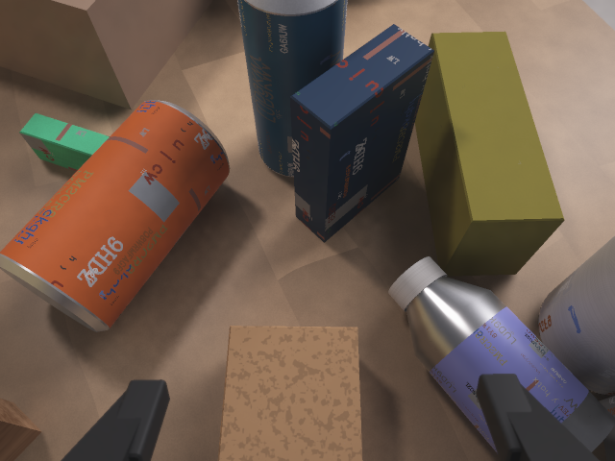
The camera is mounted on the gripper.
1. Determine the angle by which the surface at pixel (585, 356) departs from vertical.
~0°
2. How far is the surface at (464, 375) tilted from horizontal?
~51°
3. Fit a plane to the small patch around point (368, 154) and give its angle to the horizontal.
~90°
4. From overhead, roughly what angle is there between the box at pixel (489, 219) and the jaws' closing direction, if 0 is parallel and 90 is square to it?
~89°
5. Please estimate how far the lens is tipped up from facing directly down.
~28°
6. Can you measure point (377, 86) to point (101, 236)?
~150mm
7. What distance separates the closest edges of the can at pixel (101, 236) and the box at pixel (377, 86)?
~43mm
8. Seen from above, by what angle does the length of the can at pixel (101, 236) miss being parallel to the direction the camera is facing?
~30°
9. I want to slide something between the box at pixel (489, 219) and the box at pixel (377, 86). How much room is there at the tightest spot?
~16mm
